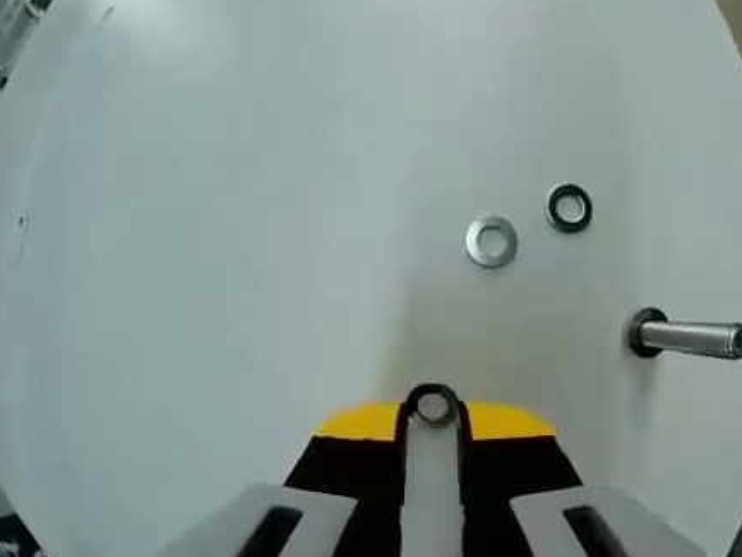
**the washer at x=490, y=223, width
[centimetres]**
Just about 1.9cm.

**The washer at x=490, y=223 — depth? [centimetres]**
13.6cm or so.

